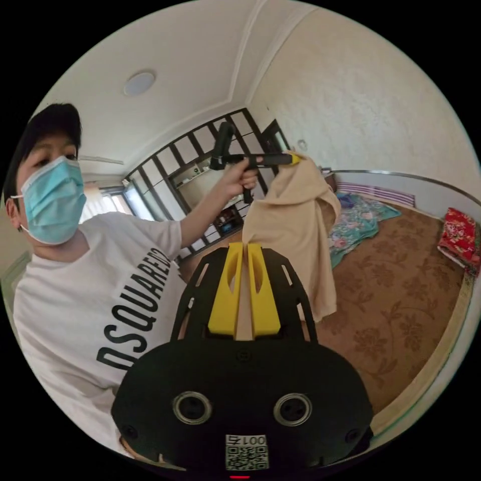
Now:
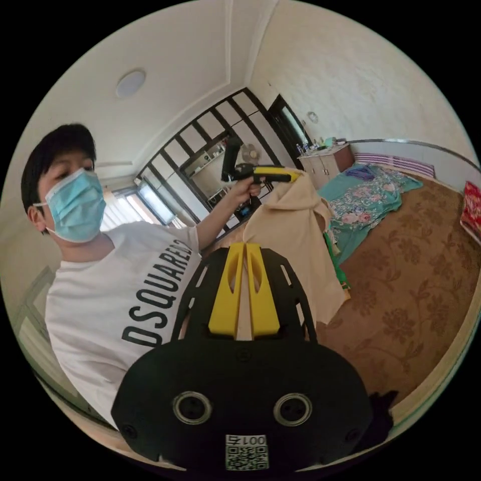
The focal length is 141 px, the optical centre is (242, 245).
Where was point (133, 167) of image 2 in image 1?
[123, 167]
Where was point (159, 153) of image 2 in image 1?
[151, 158]
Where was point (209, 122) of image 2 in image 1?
[204, 135]
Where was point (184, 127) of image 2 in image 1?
[179, 137]
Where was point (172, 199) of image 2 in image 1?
[156, 206]
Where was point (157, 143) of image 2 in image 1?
[151, 148]
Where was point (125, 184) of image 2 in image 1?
[113, 182]
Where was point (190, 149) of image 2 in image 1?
[182, 159]
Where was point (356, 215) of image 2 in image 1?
[333, 241]
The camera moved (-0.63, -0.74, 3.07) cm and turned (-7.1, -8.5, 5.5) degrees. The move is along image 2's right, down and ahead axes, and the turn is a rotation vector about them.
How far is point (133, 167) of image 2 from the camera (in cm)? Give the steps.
Same point in image 1: (123, 167)
Lens distortion: too large to triangulate
Depth ~ 310.6 cm
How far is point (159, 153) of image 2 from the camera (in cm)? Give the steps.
Same point in image 1: (151, 158)
Lens distortion: too large to triangulate
Depth ~ 333.1 cm
